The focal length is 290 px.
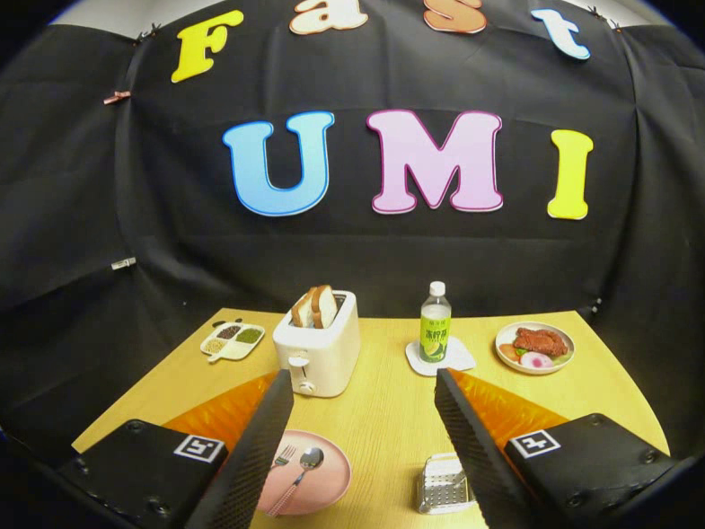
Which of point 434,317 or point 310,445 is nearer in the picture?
point 310,445

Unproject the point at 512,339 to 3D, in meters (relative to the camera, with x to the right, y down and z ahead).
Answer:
(0.381, 0.210, 0.611)

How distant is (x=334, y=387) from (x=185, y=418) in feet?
1.522

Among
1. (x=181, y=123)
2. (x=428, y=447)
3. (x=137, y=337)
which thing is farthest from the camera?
(x=137, y=337)

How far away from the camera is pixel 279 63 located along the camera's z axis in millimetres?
623

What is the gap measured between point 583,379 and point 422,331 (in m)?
0.391

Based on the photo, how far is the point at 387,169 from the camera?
2.277 feet

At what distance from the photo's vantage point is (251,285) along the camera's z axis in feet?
2.919

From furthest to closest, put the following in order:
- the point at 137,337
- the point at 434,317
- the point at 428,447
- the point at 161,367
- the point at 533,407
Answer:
1. the point at 137,337
2. the point at 161,367
3. the point at 434,317
4. the point at 428,447
5. the point at 533,407

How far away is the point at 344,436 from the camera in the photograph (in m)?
0.413

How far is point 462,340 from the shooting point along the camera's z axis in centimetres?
67.2

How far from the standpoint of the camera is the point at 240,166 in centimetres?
74.5

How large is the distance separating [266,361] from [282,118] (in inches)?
28.10

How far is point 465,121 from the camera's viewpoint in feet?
2.038

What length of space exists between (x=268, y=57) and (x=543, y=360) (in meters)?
1.138

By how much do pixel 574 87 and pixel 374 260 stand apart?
88.6cm

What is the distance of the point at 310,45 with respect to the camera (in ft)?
1.953

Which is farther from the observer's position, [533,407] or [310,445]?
[310,445]

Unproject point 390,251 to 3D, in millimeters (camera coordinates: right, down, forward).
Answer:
(100, -41, 776)

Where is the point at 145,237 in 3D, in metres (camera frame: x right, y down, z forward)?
(-0.736, -0.106, 0.851)

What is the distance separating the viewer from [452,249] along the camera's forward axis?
0.750m

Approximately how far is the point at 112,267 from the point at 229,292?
1.502 ft
